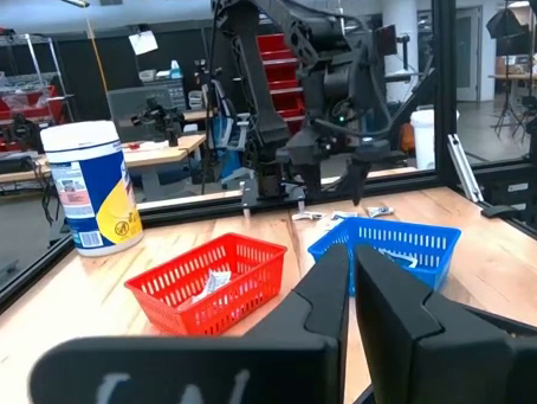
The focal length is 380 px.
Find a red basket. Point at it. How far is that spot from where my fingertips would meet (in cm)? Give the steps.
Where the fingertips would meet: at (353, 263), depth ≈ 11.0 cm
Red basket: at (166, 287), depth ≈ 44.0 cm
Ahead = object depth - fingertip depth = 44.0 - 11.0 = 33.0 cm
Right of the fingertips ≈ -18.5 cm
Down from the fingertips ≈ 8.5 cm
Distance = √(ahead² + right² + down²) = √(33.0² + (-18.5)² + 8.5²) = 38.8 cm
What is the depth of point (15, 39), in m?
3.428
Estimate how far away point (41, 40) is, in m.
3.537
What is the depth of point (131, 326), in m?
0.432
